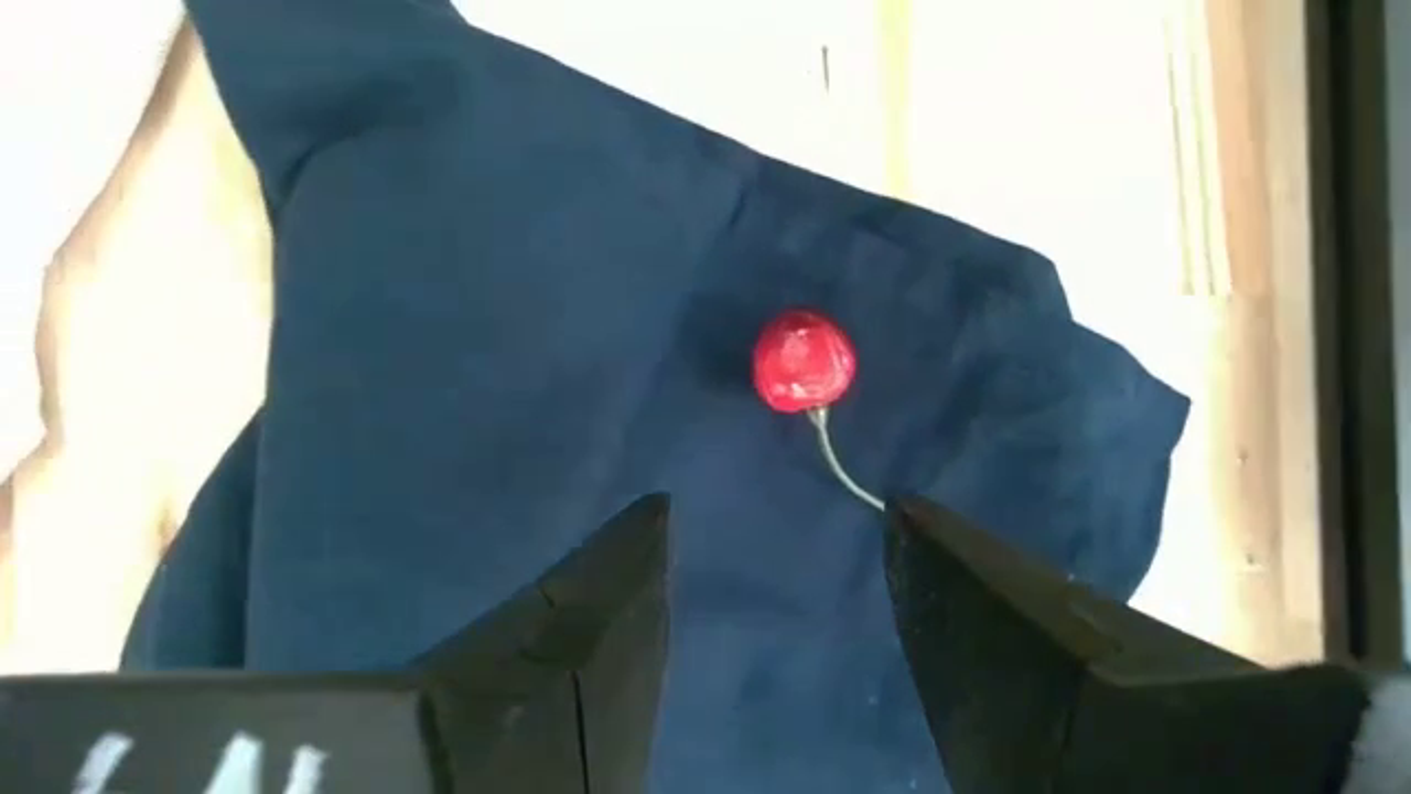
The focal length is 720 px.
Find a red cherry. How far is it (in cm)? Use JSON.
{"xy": [805, 360], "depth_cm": 15.0}
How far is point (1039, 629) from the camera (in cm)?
6.4
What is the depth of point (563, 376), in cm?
15.5
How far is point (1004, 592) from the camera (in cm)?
7.1
